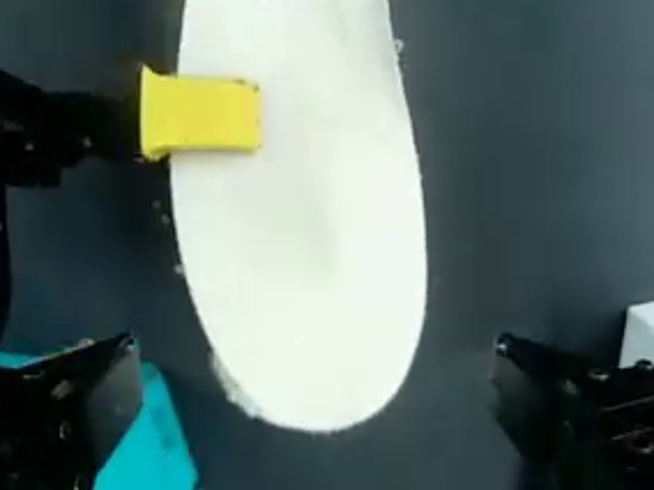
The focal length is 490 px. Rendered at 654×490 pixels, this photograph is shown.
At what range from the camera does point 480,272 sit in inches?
13.51

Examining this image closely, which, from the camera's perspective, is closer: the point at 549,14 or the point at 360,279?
the point at 360,279

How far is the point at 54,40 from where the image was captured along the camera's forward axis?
0.31 metres

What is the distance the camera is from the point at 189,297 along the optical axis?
1.179ft

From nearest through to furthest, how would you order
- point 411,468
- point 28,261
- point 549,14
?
point 549,14 < point 28,261 < point 411,468

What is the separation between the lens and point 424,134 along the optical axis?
0.32m

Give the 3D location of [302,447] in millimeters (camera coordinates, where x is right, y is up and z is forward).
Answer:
(-20, -176, 396)

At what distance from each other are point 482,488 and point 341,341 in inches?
13.48

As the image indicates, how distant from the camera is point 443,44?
29.8 cm

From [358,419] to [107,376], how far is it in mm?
109

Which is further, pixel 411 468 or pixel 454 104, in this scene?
pixel 411 468

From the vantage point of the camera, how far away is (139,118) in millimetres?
130

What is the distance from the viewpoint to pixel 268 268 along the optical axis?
0.532 feet

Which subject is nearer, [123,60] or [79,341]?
[123,60]

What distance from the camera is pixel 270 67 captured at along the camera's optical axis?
15.1 cm

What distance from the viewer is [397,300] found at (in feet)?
0.55

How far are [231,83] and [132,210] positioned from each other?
23.1 centimetres

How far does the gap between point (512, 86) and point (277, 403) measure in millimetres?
257

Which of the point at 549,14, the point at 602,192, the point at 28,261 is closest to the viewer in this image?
the point at 549,14

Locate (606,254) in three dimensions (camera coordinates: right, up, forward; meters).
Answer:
(0.217, -0.014, 0.335)

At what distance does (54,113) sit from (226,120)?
0.06 metres

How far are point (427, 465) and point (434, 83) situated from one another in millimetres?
318

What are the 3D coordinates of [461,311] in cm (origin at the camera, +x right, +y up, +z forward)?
(10.0, -5.1, 35.3)
